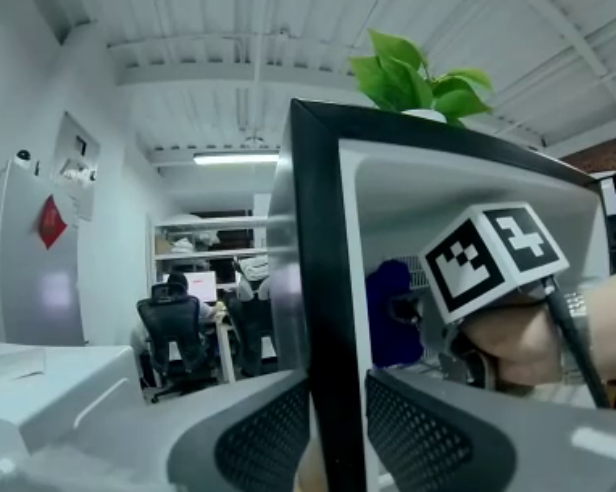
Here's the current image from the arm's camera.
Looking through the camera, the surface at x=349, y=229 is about 10.5 centimeters away.
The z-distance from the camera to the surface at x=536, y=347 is 12.8 centimeters.
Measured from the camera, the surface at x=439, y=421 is 6.2 centimeters away.
